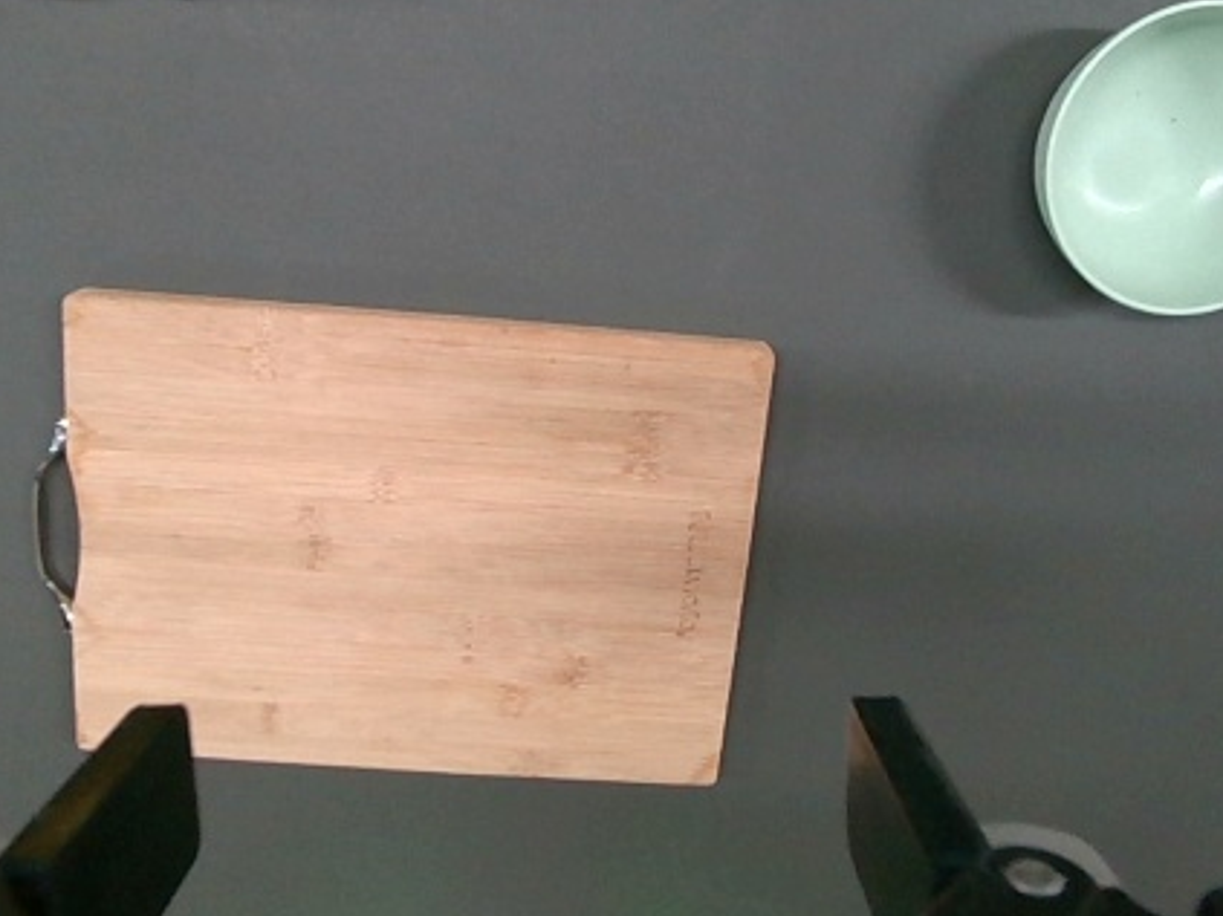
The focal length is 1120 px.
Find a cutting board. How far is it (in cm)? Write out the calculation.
Position in the image: (409, 541)
Edges: (79, 518), (745, 563)
Apparent size = √((745 − 79)² + (563 − 518)²) = 668 px
Real size ≈ 32.7 cm
Distance from the camera = focal length × real size / apparent size = 1120 × 32.7 / 668 = 54.8 cm
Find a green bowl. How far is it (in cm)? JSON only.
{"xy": [1195, 143], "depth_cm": 52.1}
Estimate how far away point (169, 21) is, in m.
0.50
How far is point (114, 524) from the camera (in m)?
0.54
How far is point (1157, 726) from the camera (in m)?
0.60
